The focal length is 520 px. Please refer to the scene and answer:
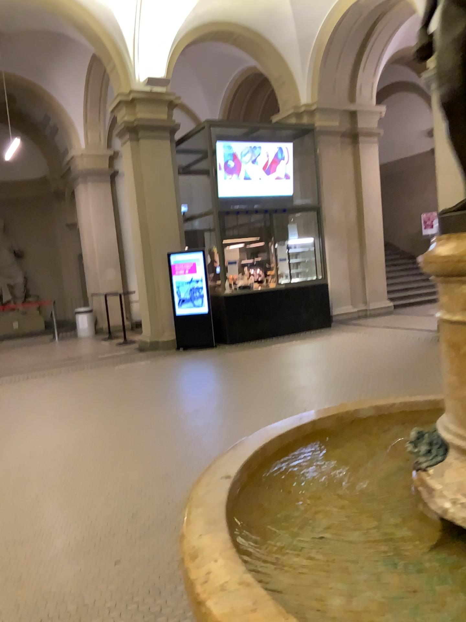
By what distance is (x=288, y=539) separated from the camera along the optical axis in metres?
1.48

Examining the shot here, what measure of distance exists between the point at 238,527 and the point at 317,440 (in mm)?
728

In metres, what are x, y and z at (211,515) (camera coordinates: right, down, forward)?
(-0.06, 0.57, 1.39)

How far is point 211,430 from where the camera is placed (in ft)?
14.9

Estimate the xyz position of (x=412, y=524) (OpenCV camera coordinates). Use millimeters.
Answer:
(521, 636, 1488)

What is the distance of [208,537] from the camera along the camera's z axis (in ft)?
4.12

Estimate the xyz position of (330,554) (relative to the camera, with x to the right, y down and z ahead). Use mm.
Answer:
(267, 679, 1403)

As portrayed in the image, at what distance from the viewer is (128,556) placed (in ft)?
8.79

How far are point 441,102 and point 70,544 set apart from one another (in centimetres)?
279

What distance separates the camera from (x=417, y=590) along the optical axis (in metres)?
1.24

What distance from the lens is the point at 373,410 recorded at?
2354 millimetres

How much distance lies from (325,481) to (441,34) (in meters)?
1.40

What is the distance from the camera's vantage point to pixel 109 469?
3885 mm

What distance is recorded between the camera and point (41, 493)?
11.7 ft

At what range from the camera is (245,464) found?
180 cm
